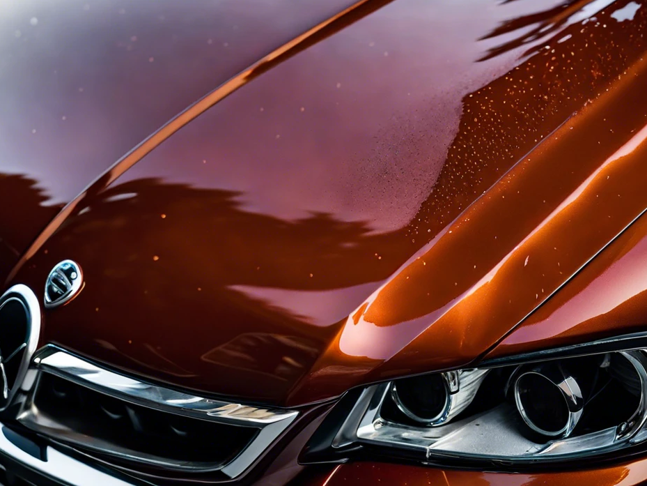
The scene depth at the chrome grille trim at 154,401 is 1.58 metres.
Judging by eye, the clear headlight cover is 1.56 metres from the camera.
The straight-line distance between the front grille at 144,422 and the chrome grille trim at 154,401 is 0.08 metres.
The clear headlight cover at 538,402 lies at a distance from pixel 26,346 of about 0.65 metres.
